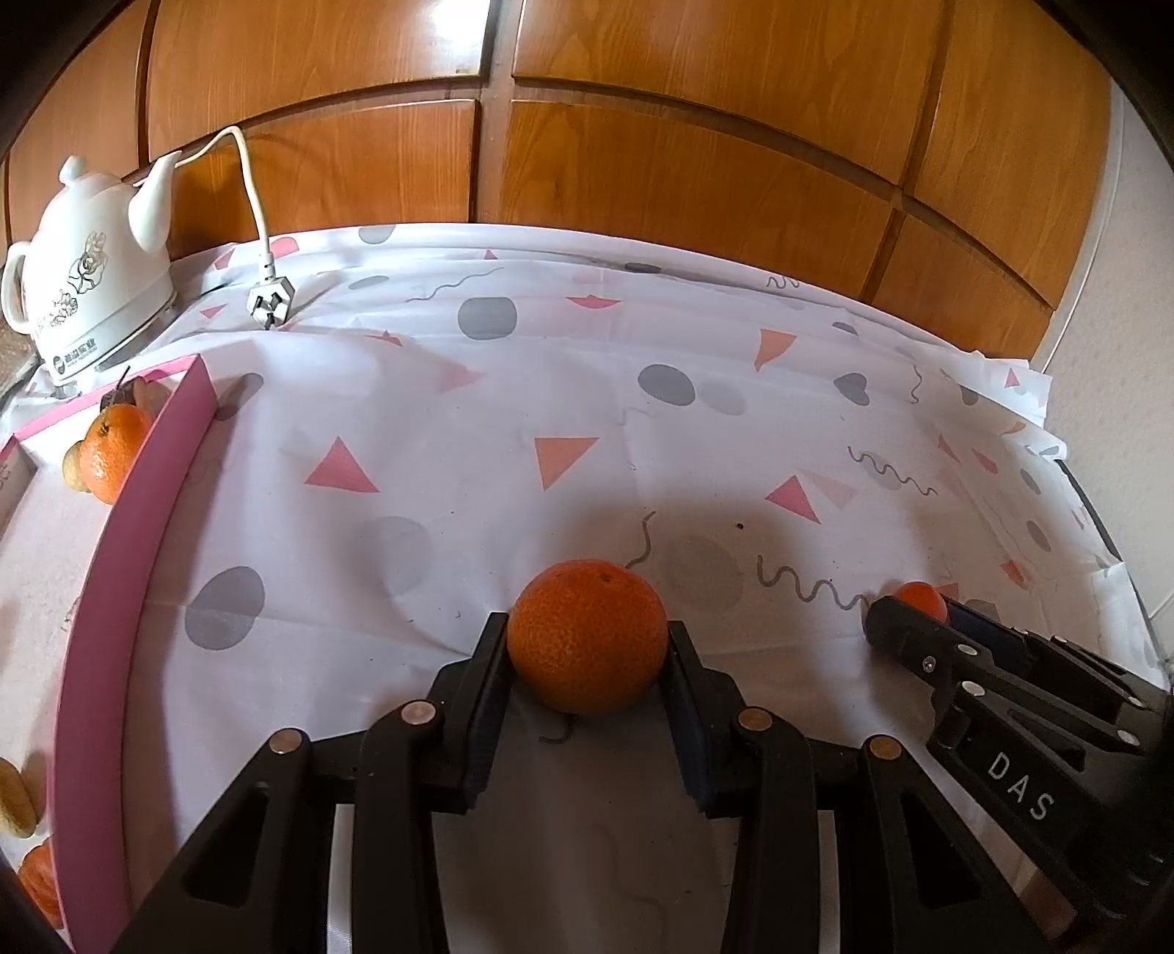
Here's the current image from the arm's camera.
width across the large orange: 4 cm
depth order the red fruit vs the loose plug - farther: the loose plug
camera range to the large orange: 9 cm
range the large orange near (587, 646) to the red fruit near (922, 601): 13 cm
